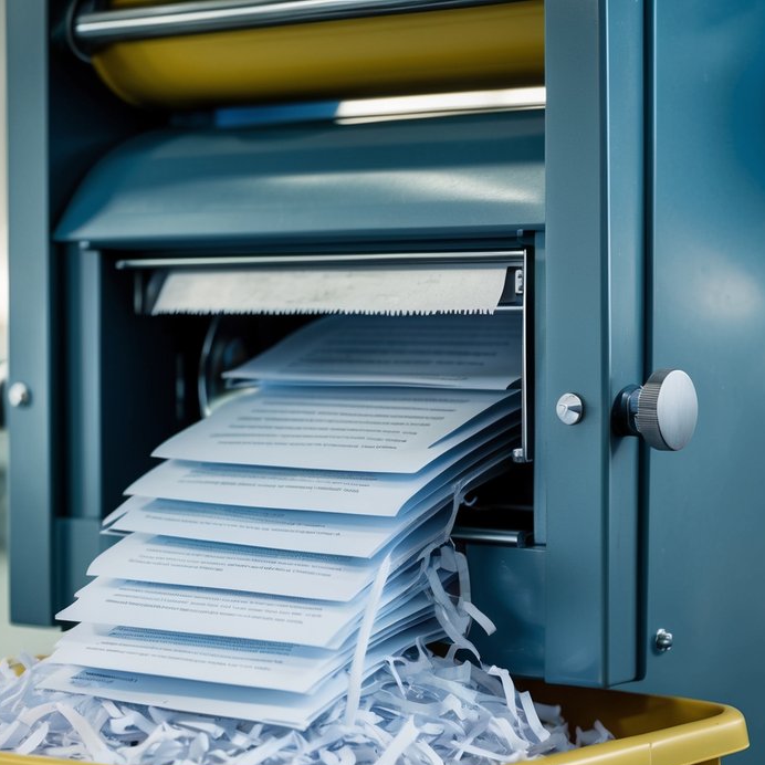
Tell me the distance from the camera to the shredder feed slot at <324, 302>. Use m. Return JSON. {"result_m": 1.40}
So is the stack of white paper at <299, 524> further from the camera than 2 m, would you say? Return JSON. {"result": false}
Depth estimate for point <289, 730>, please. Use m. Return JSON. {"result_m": 1.25}
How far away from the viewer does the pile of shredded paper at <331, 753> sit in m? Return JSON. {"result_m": 1.22}
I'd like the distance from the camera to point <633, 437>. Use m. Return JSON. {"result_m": 1.30}
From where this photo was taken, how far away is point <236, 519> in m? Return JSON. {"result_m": 1.36}
